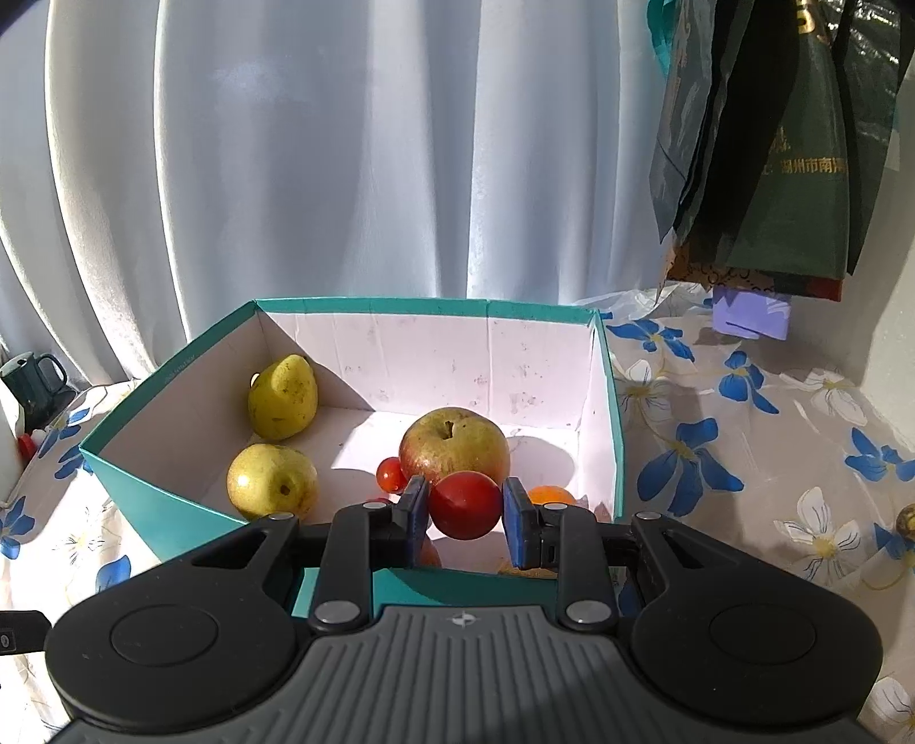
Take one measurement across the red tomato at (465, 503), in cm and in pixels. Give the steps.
Real span ≈ 2.2 cm
Endpoints: (465, 471), (465, 540)
Apparent span = 540 − 471 = 69 px
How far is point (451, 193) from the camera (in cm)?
43.6
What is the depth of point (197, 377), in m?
0.28
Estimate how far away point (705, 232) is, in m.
0.30
